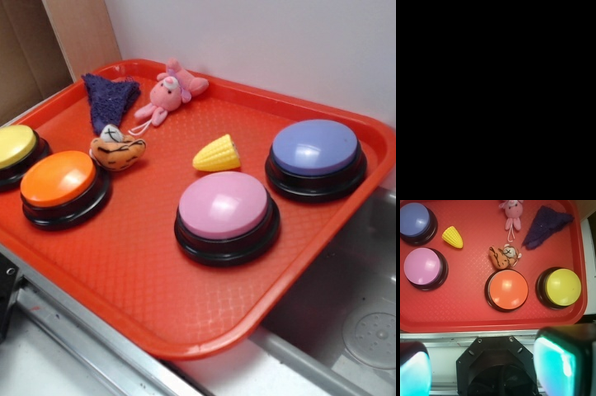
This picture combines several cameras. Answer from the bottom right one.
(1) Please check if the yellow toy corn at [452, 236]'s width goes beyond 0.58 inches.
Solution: yes
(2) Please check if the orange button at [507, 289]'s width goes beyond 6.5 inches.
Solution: no
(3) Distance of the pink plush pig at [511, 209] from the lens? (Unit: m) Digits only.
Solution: 0.273
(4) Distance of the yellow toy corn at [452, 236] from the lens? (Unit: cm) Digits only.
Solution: 27.5
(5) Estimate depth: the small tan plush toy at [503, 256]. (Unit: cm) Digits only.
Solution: 26.5
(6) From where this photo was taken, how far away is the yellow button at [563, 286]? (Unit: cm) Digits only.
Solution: 25.6
